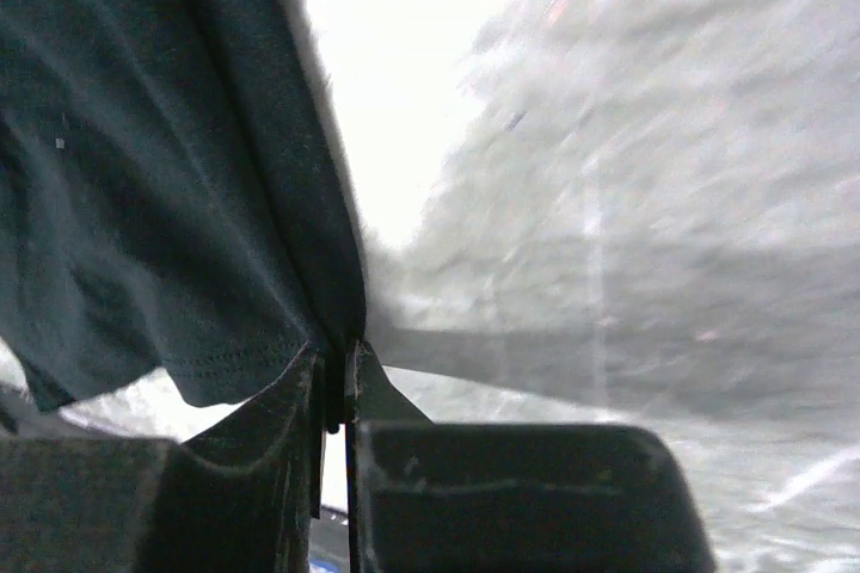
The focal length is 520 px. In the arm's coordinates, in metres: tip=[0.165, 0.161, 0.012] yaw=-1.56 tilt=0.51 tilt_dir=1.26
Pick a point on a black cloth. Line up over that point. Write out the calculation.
Black cloth: at (87, 131)
Going straight down, the gripper lands at: (350, 339)
Gap right in the image ≈ -0.082 m
Gap up in the image ≈ 0.049 m
Image right, in the arm's axes = (cos(yaw), sin(yaw)) = (cos(-1.56), sin(-1.56)) = (0.011, -1.000)
Image up, in the arm's axes = (-sin(yaw), cos(yaw)) = (1.000, 0.011)
Move = gap right * image right + gap up * image up = -0.082 * (0.011, -1.000) + 0.049 * (1.000, 0.011) = (0.048, 0.083) m
New position = tip + move = (0.165, 0.161) + (0.048, 0.083) = (0.213, 0.244) m
Distance to move = sqrt(0.048^2 + 0.083^2) = 0.096 m
Already lined up (within 0.02 m)? 0.096 >= 0.02, so no
